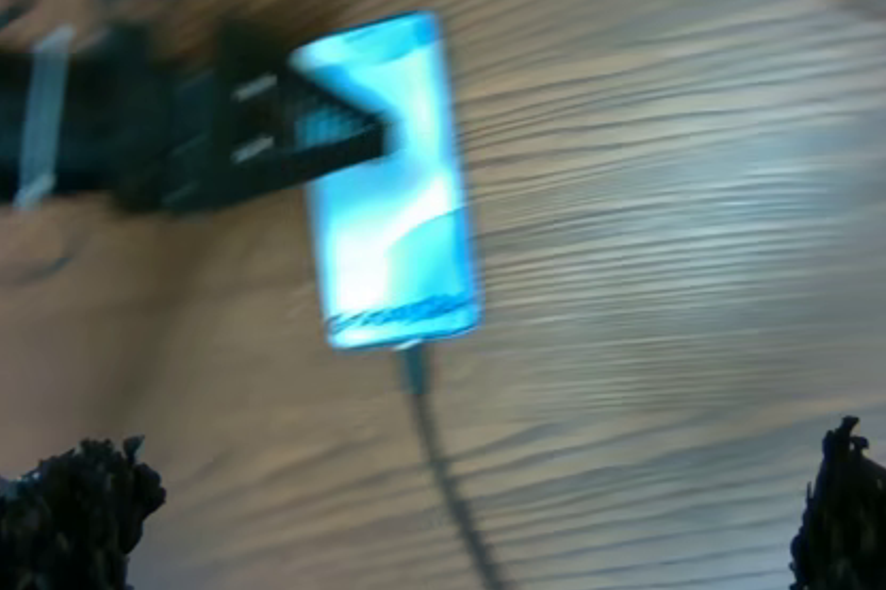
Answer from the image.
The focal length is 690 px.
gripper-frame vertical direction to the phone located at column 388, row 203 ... Down.
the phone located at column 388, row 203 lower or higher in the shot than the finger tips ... Higher.
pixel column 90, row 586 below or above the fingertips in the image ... Below.
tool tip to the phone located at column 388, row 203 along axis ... 9.5 inches.
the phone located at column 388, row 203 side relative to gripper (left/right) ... Left.
